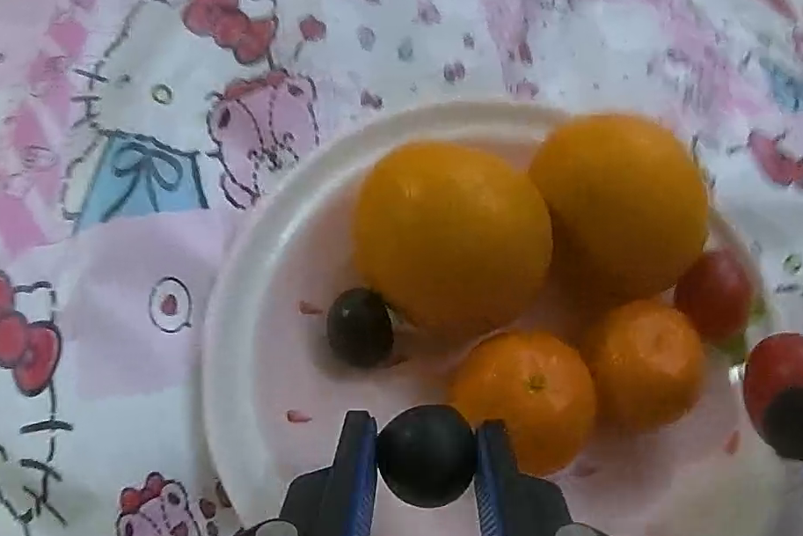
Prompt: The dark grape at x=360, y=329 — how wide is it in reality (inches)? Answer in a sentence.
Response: The real-world width of the dark grape at x=360, y=329 is close to 0.8 in.

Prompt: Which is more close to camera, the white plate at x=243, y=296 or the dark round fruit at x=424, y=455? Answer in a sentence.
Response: The nearer to the camera, of the white plate at x=243, y=296 and the dark round fruit at x=424, y=455, is the dark round fruit.

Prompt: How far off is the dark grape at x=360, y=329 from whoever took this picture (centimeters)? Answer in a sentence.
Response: In camera coordinates, the dark grape at x=360, y=329 has a depth of 16.1 cm.

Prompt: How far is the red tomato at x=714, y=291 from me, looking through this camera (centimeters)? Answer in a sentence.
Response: The red tomato at x=714, y=291 sits 16.5 cm from the camera.

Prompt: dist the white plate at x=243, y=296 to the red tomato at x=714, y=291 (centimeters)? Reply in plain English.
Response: Straight-line distance, the white plate at x=243, y=296 to the red tomato at x=714, y=291: 15.3 cm.

